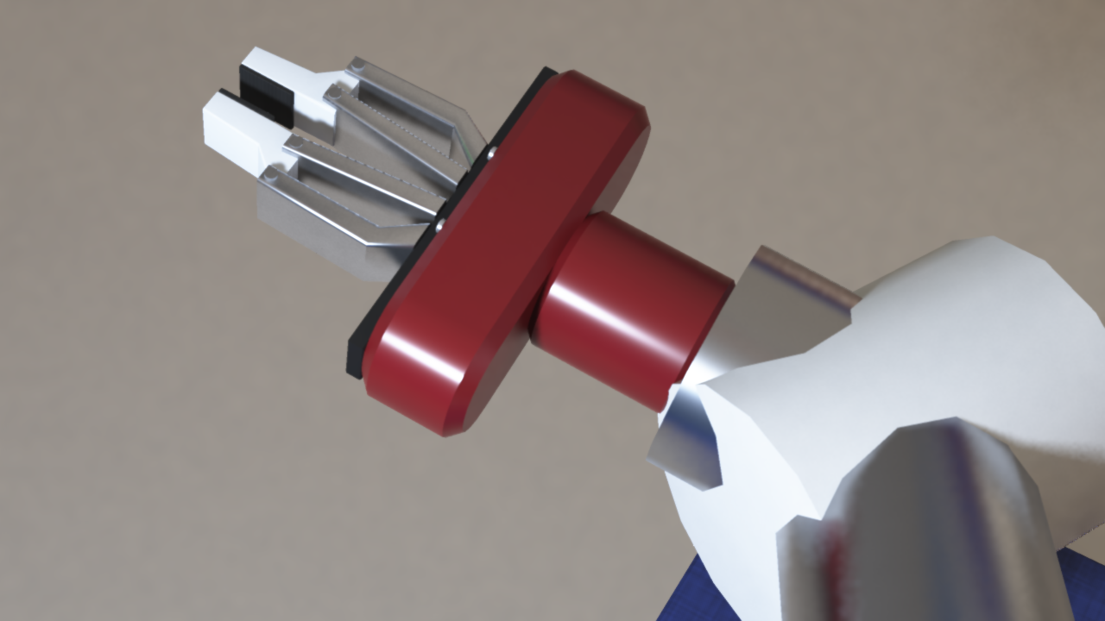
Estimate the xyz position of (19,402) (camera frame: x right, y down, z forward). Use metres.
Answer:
(-0.507, 0.087, 1.687)

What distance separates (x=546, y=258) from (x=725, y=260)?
49.51 inches

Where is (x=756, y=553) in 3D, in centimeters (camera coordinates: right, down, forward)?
(6.5, 7.7, 56.0)

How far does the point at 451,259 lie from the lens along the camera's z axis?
22.05 inches

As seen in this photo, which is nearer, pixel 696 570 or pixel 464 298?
pixel 464 298

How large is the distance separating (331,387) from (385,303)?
3.786 feet

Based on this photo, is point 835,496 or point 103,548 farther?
point 103,548

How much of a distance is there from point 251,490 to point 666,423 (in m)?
1.13

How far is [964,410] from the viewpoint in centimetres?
52.8

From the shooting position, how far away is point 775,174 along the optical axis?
1.88 metres

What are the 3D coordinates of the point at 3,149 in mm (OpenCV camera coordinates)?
(-581, -171, 1879)

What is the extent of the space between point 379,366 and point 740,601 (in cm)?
14.6

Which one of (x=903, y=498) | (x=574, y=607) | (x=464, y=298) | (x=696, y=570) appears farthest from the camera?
(x=574, y=607)

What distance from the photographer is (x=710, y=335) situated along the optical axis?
1.791 ft

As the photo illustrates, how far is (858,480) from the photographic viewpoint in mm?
509

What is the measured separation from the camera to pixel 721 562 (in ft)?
1.94

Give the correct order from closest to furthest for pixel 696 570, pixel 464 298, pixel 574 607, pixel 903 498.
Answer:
pixel 903 498 → pixel 464 298 → pixel 696 570 → pixel 574 607

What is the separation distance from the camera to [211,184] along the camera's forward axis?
1.86m

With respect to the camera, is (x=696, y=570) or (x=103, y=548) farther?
(x=103, y=548)

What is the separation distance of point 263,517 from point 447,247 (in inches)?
43.34

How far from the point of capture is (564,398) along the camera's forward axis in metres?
1.70

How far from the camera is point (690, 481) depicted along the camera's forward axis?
1.889 ft

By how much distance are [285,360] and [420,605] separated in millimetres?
300
